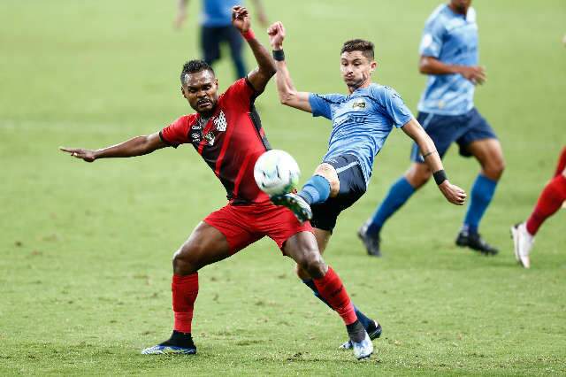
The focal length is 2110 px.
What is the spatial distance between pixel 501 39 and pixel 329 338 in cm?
3789

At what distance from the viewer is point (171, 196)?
29203 millimetres

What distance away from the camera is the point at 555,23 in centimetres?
5756

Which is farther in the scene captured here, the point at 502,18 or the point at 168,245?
the point at 502,18

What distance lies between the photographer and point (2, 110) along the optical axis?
40656 mm

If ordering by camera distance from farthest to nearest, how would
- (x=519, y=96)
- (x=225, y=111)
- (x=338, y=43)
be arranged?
(x=338, y=43)
(x=519, y=96)
(x=225, y=111)

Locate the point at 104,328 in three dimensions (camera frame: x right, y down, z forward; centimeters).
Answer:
(-143, 112, 1695)

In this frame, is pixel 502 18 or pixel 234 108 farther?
pixel 502 18

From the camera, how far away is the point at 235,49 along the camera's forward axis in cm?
3712

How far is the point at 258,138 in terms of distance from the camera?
15.3 metres

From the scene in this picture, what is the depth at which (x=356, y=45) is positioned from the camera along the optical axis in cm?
1652

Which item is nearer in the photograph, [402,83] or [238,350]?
[238,350]

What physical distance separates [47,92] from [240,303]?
82.5 feet

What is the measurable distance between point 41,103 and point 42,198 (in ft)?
43.9

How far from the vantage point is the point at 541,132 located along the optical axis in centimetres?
3803

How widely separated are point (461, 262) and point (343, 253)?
5.00ft

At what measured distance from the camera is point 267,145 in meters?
15.4

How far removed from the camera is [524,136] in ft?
123

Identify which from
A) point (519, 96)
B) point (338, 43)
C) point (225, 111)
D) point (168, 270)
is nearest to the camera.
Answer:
point (225, 111)

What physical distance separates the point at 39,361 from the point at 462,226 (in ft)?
32.2

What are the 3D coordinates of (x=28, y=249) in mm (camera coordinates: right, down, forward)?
(-2786, 664, 23172)

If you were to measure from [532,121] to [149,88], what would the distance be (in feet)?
29.9

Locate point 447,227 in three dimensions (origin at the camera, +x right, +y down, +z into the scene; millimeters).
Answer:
(2021, 485, 26047)
